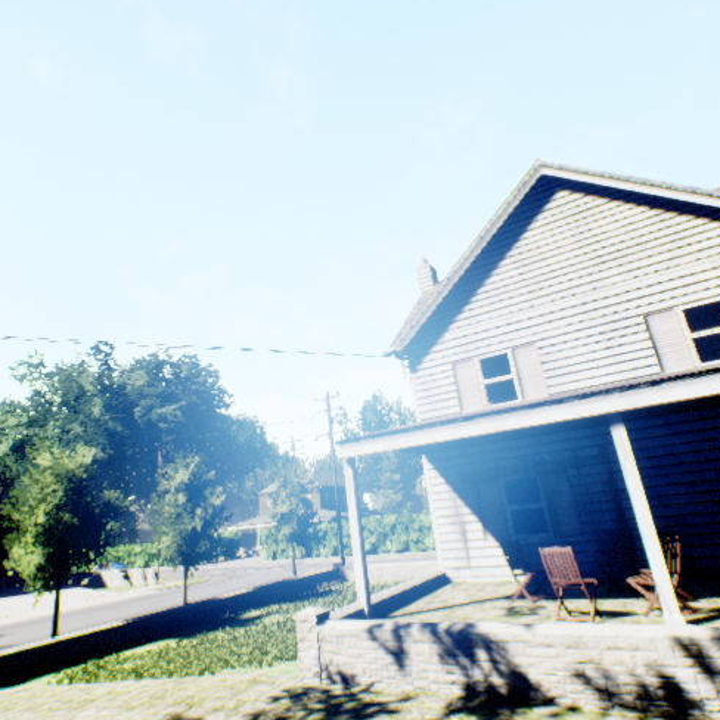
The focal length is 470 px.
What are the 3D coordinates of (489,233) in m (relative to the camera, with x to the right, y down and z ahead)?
(3.84, -3.81, 14.59)

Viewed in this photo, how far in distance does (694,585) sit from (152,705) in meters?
10.3

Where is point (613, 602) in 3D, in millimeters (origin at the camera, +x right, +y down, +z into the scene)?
(4558, 4421, 8945)

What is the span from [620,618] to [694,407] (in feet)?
18.5

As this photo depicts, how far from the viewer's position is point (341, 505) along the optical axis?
66454mm

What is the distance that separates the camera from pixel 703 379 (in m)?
7.40

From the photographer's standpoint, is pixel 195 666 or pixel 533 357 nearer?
pixel 195 666

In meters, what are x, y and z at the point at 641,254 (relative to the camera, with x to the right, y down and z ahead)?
(7.30, -2.76, 12.92)

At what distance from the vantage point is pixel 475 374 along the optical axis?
1417 cm

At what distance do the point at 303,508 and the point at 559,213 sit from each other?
851 inches

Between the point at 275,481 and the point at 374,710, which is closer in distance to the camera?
the point at 374,710

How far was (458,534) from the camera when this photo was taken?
13.4m

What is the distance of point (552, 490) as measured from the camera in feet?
41.2

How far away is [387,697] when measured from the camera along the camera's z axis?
6.63 metres

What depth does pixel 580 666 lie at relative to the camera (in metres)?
6.02

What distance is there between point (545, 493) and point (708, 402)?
420cm

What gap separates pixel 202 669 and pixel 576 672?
755cm

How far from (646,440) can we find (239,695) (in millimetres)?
10448

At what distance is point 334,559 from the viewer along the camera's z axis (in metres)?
41.9

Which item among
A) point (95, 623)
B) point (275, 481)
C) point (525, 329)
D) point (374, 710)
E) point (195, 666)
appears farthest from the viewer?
point (275, 481)

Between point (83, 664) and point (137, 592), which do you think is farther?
point (137, 592)

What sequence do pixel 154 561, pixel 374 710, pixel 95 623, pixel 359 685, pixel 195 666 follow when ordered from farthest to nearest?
pixel 154 561 > pixel 95 623 > pixel 195 666 > pixel 359 685 > pixel 374 710

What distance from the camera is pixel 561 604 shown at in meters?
8.18
